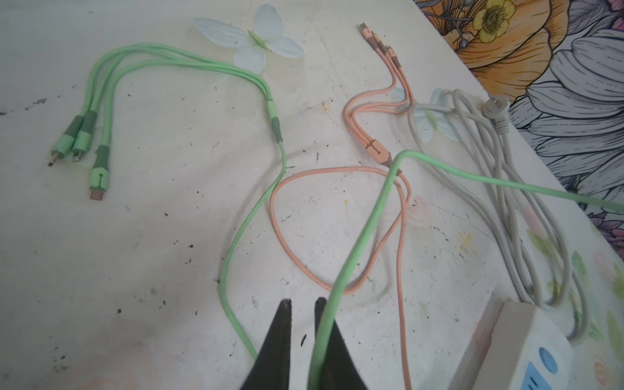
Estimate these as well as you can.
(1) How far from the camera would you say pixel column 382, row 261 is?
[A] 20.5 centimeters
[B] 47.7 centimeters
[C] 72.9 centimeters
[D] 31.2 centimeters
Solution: A
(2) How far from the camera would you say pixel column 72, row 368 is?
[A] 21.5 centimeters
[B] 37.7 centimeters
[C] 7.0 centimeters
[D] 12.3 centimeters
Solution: D
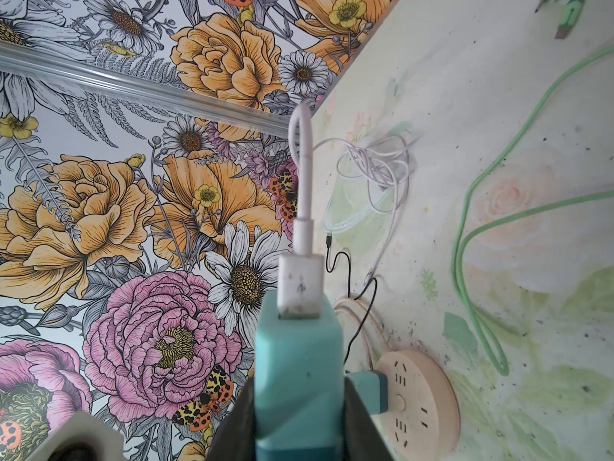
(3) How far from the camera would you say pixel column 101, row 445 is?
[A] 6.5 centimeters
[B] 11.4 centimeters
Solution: B
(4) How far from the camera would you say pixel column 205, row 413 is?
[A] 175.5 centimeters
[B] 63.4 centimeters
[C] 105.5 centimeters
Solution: B
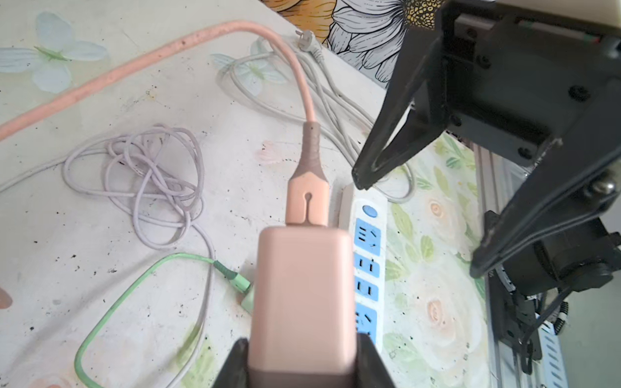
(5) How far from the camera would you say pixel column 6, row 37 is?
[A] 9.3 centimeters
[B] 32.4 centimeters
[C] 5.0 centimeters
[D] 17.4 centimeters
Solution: B
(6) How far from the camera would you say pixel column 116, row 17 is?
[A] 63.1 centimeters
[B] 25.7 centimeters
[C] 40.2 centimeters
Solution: C
